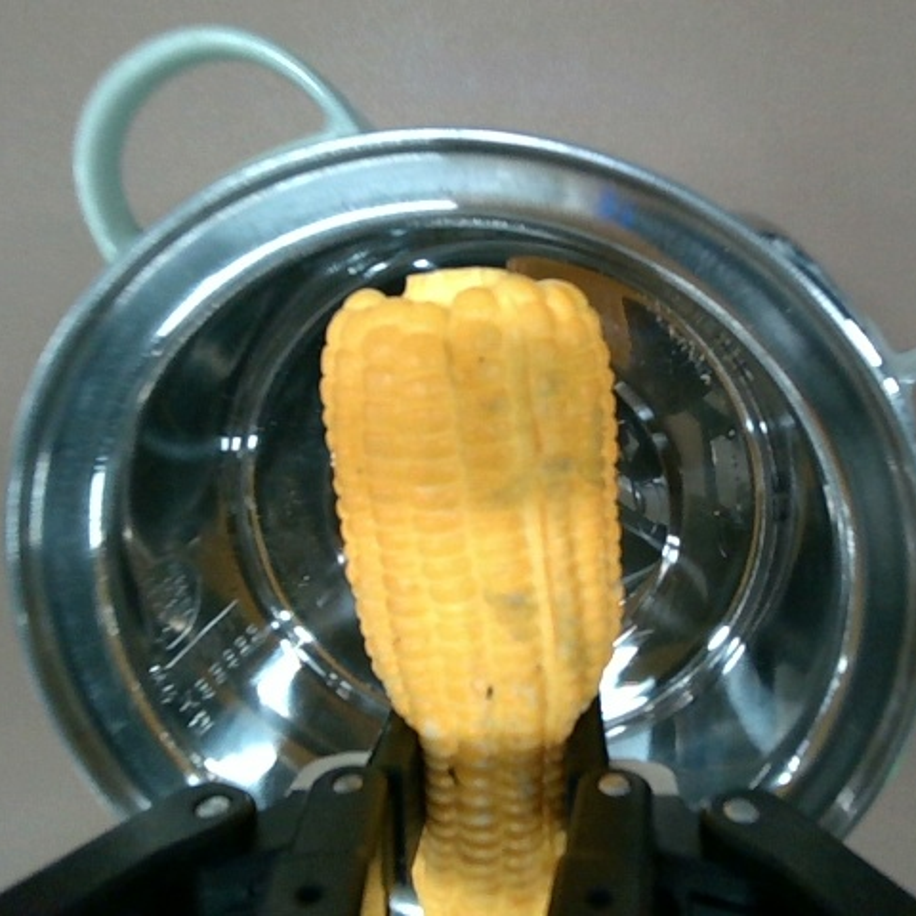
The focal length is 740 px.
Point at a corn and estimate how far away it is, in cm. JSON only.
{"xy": [468, 401], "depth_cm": 11.3}
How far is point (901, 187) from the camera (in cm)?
27.3
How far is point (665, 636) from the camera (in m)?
0.272
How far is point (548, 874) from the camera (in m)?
0.136
